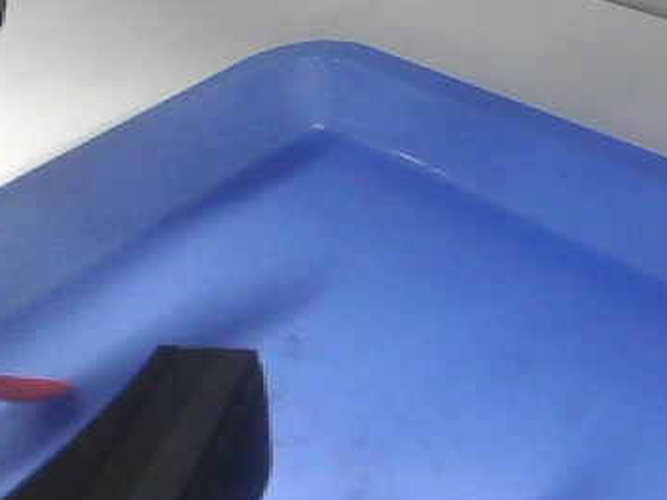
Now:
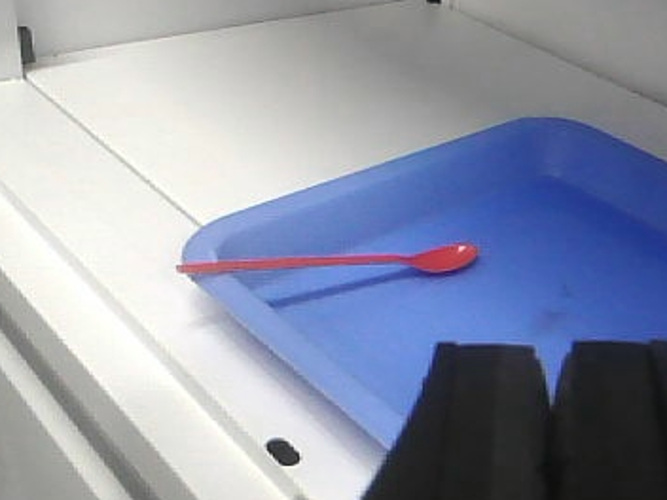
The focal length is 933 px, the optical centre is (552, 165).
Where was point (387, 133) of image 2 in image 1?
[94, 105]
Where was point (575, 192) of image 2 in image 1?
[351, 149]
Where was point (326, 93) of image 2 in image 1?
[26, 57]
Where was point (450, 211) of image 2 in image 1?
[139, 228]
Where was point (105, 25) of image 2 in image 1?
out of view
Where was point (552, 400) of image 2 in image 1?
on the gripper
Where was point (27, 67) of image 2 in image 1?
out of view
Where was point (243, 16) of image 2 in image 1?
out of view
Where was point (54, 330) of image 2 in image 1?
out of view
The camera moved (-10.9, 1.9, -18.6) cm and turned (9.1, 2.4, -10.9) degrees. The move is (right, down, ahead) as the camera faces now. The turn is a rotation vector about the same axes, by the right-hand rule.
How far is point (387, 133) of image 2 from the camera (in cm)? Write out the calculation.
Same point in image 1: (94, 105)
Lens distortion: small
Without the rotation = (94, 105) rotated by (-9.1, -2.4, 10.9) degrees = (53, 162)
Parallax in x = 53 - 387 = -334 px
Pixels from centre = 53 - 552 = -499 px
Depth = (focal length × move right - pixels from centre × move ahead) / parallax = (933 × (-10.9) - (-499) × (-18.6)) / (-334) = (-10169.7 - 9281.4) / (-334) = -19451.1 / (-334) = 58.2 cm
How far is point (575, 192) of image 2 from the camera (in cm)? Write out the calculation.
Same point in image 1: (351, 149)
Lens distortion: small
Without the rotation = (351, 149) rotated by (-9.1, -2.4, 10.9) degrees = (301, 255)
Parallax in x = 301 - 575 = -274 px
Pixels from centre = 301 - 552 = -251 px
Depth = (focal length × move right - pixels from centre × move ahead) / parallax = (933 × (-10.9) - (-251) × (-18.6)) / (-274) = (-10169.7 - 4668.6) / (-274) = -14838.3 / (-274) = 54.2 cm
